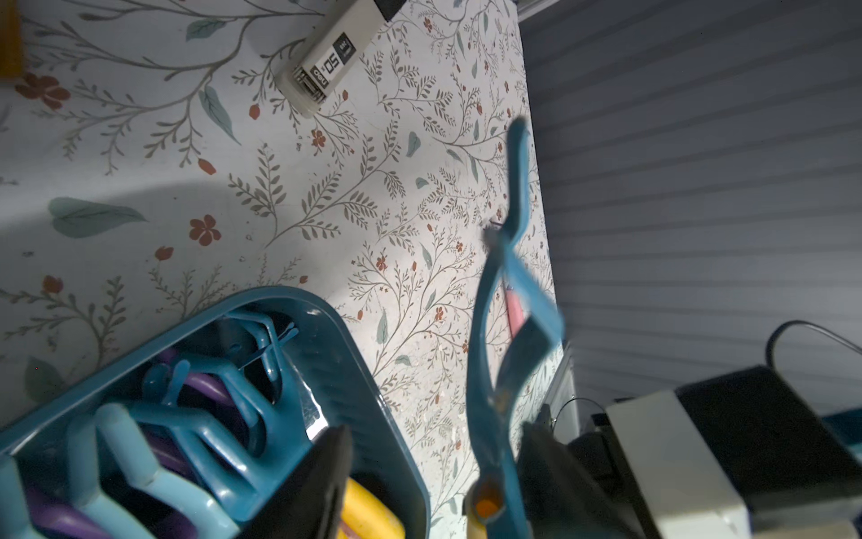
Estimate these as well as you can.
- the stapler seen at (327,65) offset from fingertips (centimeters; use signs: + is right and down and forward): [-7, -11, 18]
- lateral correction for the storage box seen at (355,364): left
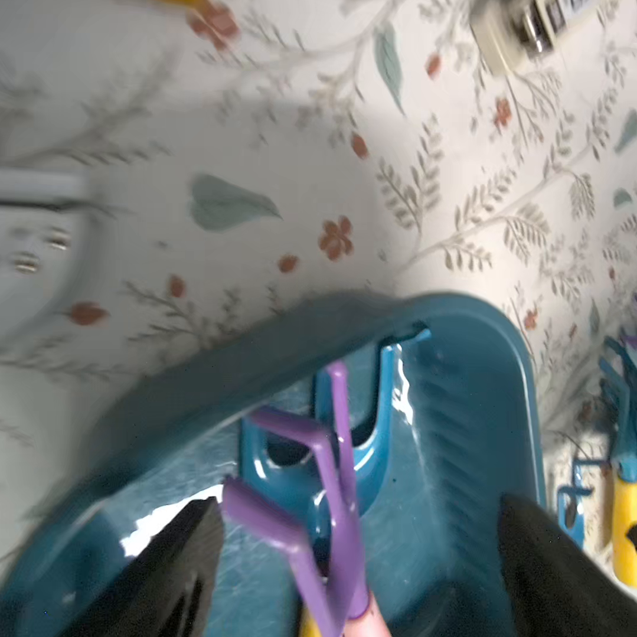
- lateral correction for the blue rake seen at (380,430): right
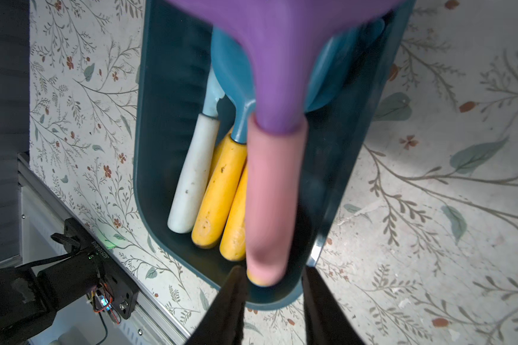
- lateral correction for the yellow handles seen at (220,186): left
